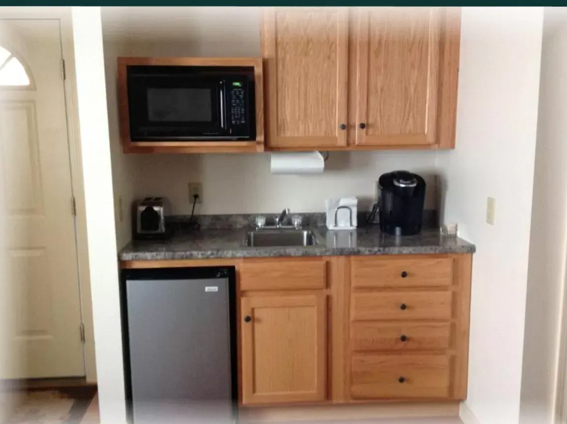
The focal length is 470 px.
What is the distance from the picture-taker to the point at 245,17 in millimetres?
2297

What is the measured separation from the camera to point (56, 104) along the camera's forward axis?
2.30m

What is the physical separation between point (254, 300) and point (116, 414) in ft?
2.56

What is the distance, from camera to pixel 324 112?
7.17 feet

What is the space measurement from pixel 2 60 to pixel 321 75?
1.47 meters

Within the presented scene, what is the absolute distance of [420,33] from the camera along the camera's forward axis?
7.06 feet

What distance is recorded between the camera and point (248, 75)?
2.07m

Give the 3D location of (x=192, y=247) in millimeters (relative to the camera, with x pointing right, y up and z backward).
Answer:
(-395, -156, -2045)

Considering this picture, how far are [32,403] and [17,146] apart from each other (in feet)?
4.20

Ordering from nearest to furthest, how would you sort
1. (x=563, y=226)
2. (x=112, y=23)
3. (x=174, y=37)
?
(x=563, y=226), (x=112, y=23), (x=174, y=37)

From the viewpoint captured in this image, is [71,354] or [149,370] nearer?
[149,370]

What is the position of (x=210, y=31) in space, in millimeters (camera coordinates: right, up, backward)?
(-358, 891, -2338)

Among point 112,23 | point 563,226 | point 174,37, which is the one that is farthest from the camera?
point 174,37

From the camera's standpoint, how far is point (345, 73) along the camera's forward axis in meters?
2.15

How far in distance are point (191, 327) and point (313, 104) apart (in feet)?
3.72

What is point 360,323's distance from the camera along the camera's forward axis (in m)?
2.06

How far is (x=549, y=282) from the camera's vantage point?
1.57 meters

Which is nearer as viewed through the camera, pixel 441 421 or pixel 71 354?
pixel 441 421

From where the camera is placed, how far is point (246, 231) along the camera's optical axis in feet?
7.98

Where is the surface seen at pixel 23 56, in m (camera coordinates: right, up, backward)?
(-1.23, 0.73, -2.25)

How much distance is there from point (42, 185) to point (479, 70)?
2100 millimetres

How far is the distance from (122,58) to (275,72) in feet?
2.19

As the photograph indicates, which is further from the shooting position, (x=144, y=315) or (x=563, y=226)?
(x=144, y=315)
